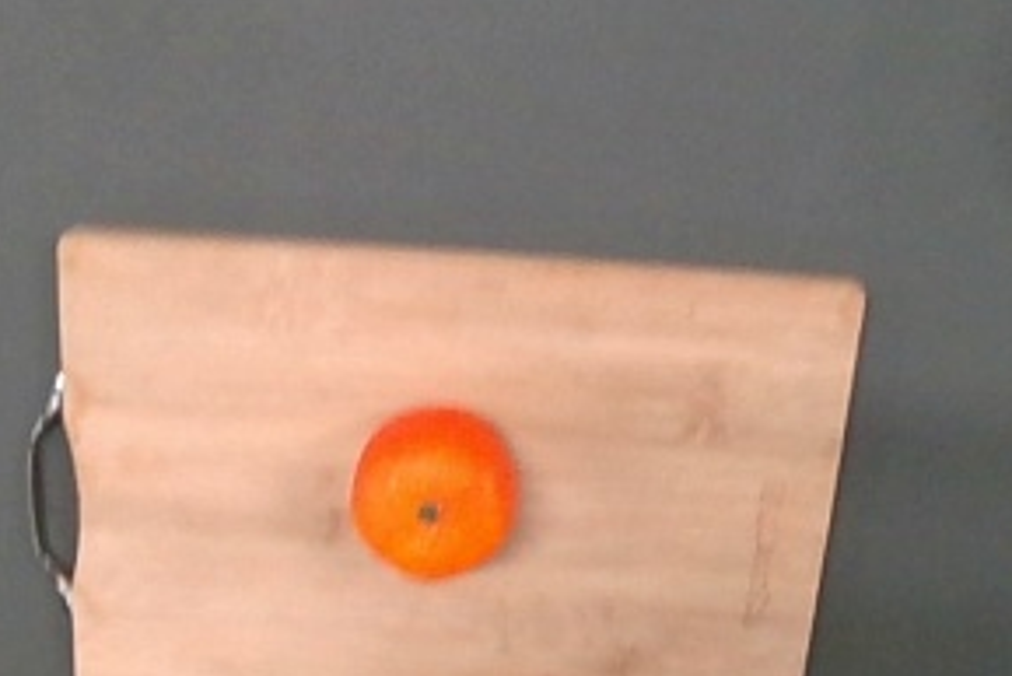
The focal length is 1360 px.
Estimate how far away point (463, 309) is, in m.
0.56
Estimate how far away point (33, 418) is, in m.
0.59
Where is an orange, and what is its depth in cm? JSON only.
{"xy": [432, 481], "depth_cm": 52.9}
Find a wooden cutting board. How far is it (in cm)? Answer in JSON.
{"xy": [628, 649], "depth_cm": 60.6}
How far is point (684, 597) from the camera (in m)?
0.60
